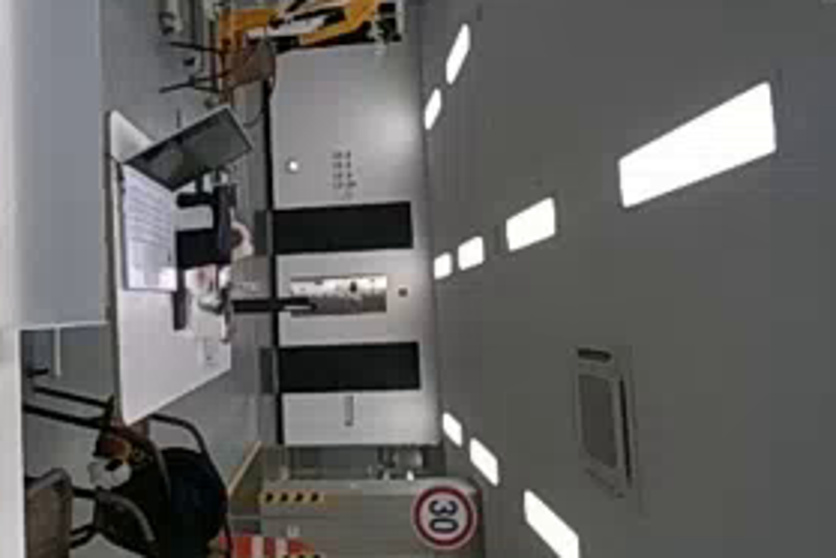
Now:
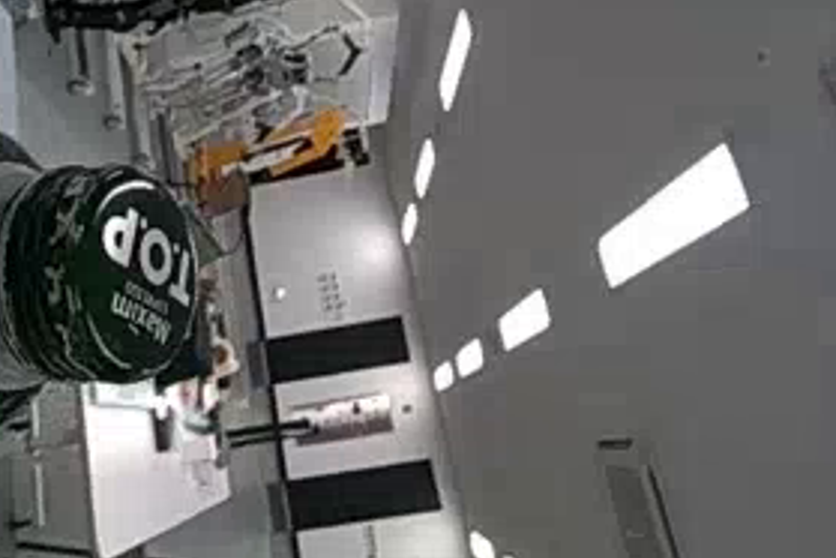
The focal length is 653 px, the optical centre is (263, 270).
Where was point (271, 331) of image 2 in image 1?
[279, 202]
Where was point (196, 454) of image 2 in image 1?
[207, 331]
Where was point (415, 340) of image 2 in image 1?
[420, 228]
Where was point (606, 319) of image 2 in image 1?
[613, 236]
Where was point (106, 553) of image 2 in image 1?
[128, 418]
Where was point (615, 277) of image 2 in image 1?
[631, 197]
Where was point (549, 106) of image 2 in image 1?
[599, 10]
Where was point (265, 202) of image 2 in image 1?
[289, 71]
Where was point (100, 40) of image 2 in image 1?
out of view
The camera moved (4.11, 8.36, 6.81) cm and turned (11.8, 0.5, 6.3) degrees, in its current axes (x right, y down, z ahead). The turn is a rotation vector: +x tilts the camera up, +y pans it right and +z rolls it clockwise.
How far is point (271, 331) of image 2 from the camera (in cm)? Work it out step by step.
Same point in image 1: (279, 202)
Lens distortion: small
Without the rotation = (279, 202) rotated by (-11.8, -0.5, -6.3) degrees = (273, 336)
Parallax in y = 336 - 331 = 5 px, too small to triangulate
Depth ~ 696.1 cm
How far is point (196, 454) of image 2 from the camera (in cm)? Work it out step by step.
Same point in image 1: (207, 331)
Lens distortion: small
Without the rotation = (207, 331) rotated by (-11.8, -0.5, -6.3) degrees = (214, 478)
Parallax in y = 478 - 454 = 24 px
Pixels from centre = 478 - 270 = 208 px
Depth = (focal length * move down - pixels from centre * move ahead) / parallax = (653 * 8.36 - 208 * 6.81) / 24 = (5459.08 - 1416.48) / 24 = 4042.6 / 24 = 168.4 cm
